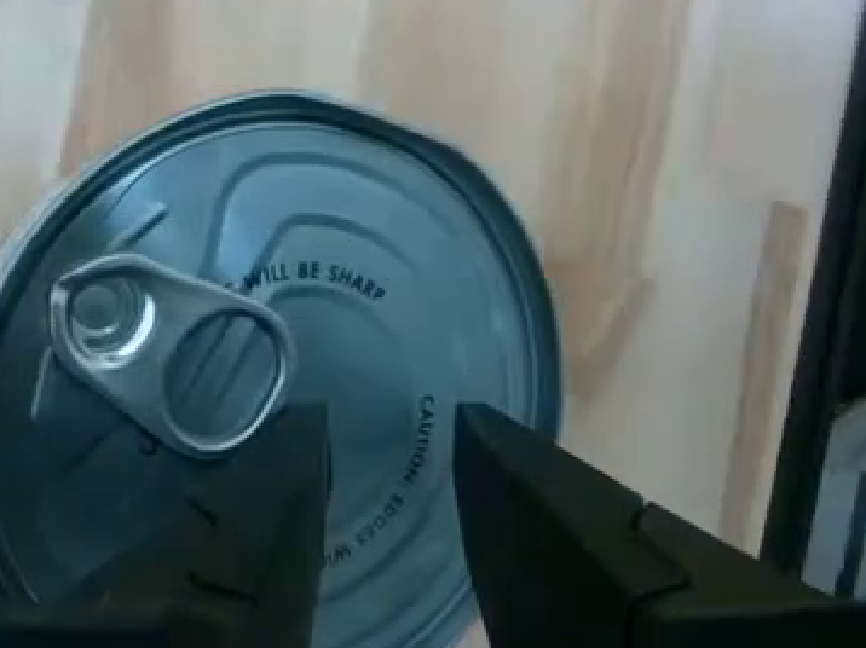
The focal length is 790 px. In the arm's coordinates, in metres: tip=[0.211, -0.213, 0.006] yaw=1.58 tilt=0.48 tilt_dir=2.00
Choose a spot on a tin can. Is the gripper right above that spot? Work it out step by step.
Tin can: pixel (260, 375)
Where the gripper would land: (372, 420)
Offset right in the image ≈ -0.016 m
Offset up in the image ≈ 0.008 m
Image right, in the arm's axes = (cos(yaw), sin(yaw)) = (cos(1.58), sin(1.58)) = (-0.009, 1.000)
Image up, in the arm's axes = (-sin(yaw), cos(yaw)) = (-1.000, -0.009)
Move = offset right · image right + offset up · image up = -0.016 · (-0.009, 1.000) + 0.008 · (-1.000, -0.009) = (-0.008, -0.016) m
Goal = tip + move = (0.211, -0.213) + (-0.008, -0.016) = (0.203, -0.229) m
Length of the move = √((-0.008)² + (-0.016)²) = 0.018 m
Lined up (within 0.02 m)? 0.018 < 0.02, so yes
